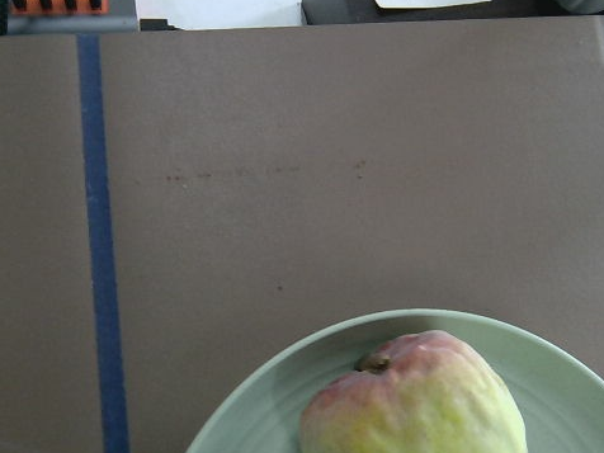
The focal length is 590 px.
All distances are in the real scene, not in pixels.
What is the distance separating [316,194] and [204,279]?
6.8 centimetres

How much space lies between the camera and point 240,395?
21.5 centimetres

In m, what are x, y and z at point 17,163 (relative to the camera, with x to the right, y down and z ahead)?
(-0.128, -0.028, 0.261)

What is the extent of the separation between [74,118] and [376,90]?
0.495 ft

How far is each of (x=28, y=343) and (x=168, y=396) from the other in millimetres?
62

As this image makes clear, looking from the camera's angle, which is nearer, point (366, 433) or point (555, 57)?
point (366, 433)

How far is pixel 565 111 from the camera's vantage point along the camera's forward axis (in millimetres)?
329

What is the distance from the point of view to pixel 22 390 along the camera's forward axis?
0.762ft

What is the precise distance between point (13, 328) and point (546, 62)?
0.31 metres

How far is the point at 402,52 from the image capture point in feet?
1.05

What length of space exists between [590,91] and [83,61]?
273mm

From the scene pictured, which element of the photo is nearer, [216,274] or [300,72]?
[216,274]

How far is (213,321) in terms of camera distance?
0.838ft

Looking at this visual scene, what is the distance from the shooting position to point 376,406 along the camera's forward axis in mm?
188

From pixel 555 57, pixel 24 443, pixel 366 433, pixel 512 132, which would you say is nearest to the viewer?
pixel 366 433

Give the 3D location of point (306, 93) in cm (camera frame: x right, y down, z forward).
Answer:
(0.2, -6.8, 30.1)

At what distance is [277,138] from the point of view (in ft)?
0.95

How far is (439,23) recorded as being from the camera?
331 millimetres

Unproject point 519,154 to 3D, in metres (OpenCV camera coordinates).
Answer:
(0.115, -0.038, 0.314)

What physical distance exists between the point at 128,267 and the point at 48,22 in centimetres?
18.7

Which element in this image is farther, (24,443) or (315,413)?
(24,443)

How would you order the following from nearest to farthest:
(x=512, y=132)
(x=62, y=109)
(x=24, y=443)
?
1. (x=24, y=443)
2. (x=62, y=109)
3. (x=512, y=132)

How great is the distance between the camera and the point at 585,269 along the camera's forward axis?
0.985 feet
